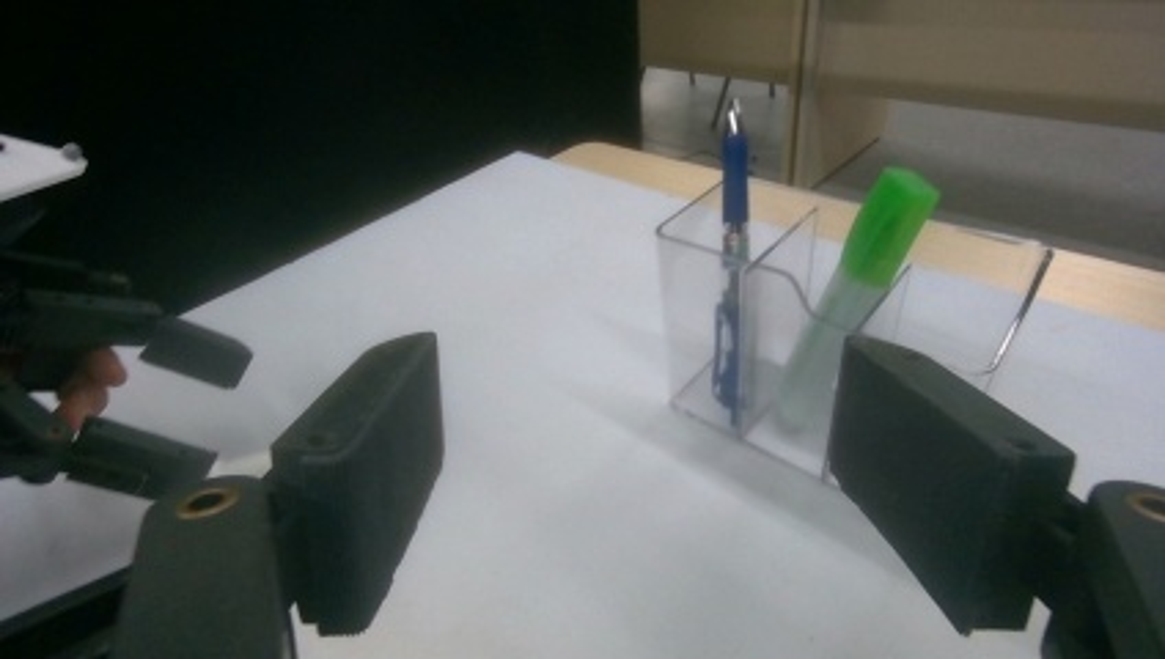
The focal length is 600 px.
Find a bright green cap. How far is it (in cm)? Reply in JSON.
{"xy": [899, 204], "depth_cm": 21.3}
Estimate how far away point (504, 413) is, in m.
0.32
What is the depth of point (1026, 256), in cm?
20.7
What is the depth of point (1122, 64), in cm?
121.9
